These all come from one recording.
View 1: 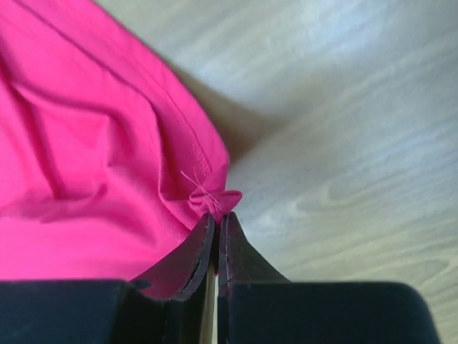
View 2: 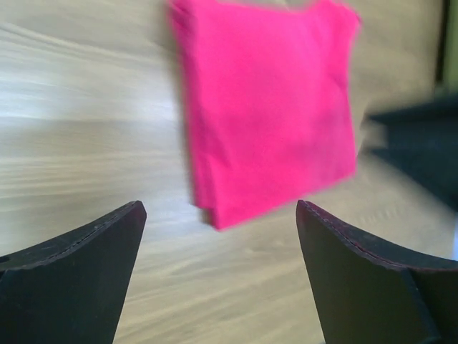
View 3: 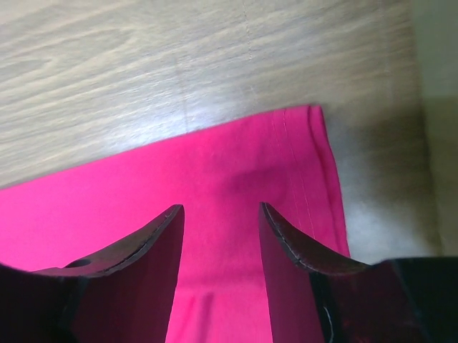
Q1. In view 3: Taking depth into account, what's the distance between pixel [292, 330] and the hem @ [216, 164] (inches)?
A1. 5.0 in.

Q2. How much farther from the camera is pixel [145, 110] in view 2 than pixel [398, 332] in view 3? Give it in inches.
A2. 8.2 in.

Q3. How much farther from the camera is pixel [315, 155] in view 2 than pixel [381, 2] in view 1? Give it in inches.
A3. 5.3 in.

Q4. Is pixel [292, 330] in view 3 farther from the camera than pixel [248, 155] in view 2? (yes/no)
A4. No.

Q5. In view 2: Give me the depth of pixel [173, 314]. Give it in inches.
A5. 11.1 in.

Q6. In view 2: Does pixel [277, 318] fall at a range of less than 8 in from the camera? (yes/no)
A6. No.

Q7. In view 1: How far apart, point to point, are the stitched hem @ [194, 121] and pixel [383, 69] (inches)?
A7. 4.9 in.

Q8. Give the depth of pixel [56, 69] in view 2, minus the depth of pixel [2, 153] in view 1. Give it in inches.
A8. -3.1 in.

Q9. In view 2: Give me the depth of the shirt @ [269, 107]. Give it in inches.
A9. 11.3 in.

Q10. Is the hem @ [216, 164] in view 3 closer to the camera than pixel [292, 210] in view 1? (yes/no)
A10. Yes.

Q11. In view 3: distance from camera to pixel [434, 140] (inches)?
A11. 6.1 in.

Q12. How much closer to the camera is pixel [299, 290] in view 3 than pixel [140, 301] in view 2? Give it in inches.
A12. 7.9 in.

